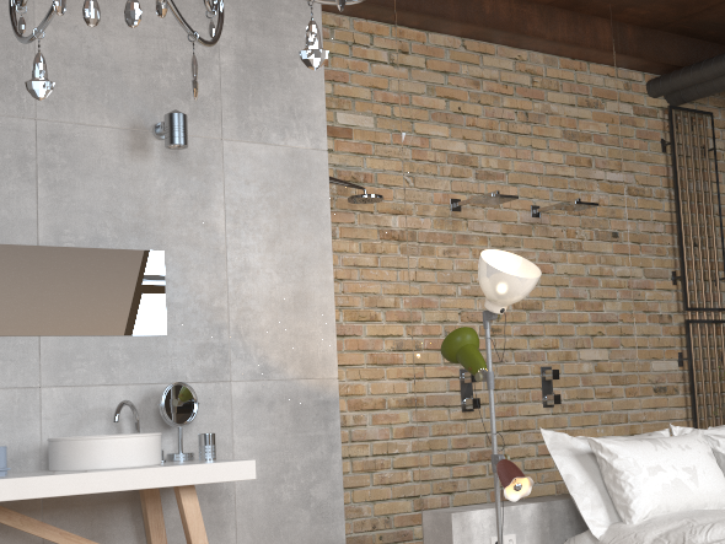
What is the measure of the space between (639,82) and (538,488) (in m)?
2.26

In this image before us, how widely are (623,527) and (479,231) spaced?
1.48m

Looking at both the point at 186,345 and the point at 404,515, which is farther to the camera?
the point at 404,515

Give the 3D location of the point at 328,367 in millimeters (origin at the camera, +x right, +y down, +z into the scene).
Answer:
(-163, 465, 5270)

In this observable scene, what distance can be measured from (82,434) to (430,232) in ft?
5.72

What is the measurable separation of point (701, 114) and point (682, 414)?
169cm

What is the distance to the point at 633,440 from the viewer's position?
478cm

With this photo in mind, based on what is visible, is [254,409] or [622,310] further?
[622,310]

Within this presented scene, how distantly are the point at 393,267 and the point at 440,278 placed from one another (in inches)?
46.6

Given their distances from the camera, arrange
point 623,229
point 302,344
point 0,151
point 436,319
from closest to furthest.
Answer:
point 0,151 < point 436,319 < point 302,344 < point 623,229

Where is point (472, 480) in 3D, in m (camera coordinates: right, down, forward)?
(0.49, 0.94, 4.86)

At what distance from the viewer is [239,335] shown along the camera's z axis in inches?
198

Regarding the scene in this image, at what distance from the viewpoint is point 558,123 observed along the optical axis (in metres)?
5.45

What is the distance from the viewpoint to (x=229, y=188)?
510 cm

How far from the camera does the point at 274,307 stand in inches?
203

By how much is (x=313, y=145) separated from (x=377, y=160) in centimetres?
79

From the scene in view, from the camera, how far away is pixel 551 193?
5359 millimetres

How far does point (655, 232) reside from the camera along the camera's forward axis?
574 cm

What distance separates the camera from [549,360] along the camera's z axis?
205 inches

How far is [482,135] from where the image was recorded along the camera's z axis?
203 inches

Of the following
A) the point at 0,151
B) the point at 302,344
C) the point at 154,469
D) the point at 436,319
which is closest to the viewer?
the point at 154,469

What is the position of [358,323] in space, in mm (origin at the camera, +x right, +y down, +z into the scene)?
(-23, 281, 5907)

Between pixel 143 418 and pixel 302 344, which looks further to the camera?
pixel 302 344
